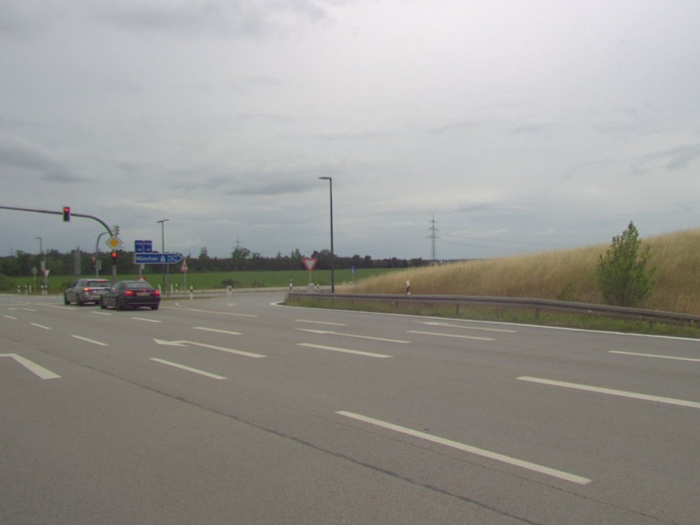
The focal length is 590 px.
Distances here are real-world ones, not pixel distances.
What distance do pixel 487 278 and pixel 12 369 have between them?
21.7 meters

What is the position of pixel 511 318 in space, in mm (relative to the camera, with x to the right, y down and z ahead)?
(5488, 1860, 19340)

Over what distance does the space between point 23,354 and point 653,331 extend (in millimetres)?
14574

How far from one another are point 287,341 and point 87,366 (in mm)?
4525

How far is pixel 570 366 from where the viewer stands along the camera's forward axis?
9167 mm

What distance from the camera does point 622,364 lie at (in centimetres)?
924

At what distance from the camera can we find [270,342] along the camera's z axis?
13965 mm

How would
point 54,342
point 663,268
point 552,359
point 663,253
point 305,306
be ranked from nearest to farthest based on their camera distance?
1. point 552,359
2. point 54,342
3. point 663,268
4. point 663,253
5. point 305,306

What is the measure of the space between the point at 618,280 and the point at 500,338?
662cm

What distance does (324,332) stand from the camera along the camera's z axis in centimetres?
1655

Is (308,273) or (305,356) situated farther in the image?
(308,273)

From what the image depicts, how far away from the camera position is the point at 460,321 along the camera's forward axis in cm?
2026

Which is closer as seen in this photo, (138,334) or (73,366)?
(73,366)

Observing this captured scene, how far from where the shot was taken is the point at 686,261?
24.6m

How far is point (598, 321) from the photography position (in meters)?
18.7

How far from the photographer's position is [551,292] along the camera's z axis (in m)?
23.8

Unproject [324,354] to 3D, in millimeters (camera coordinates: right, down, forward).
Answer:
(-459, 1726, 11468)

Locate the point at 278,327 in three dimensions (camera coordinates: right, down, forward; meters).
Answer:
(-2.15, 1.96, 18.37)

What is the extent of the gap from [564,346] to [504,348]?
1.40 metres

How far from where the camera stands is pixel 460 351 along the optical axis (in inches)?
449

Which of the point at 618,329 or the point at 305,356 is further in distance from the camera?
the point at 618,329

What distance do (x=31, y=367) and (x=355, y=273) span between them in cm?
6360

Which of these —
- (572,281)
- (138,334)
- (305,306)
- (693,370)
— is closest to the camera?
(693,370)
